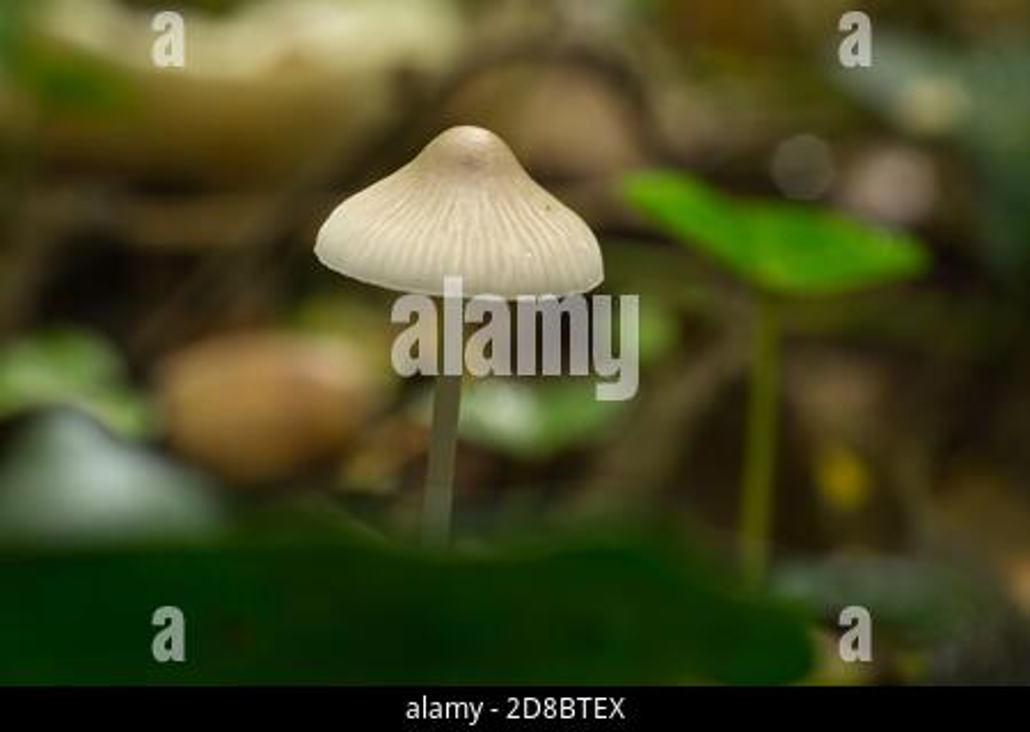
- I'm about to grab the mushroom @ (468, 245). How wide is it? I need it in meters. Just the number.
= 0.022
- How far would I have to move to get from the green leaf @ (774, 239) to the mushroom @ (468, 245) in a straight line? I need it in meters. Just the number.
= 0.081
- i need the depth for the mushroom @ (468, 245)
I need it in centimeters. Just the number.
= 21.1
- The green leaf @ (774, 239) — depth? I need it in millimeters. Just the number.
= 285
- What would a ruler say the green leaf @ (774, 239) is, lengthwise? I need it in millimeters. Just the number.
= 32
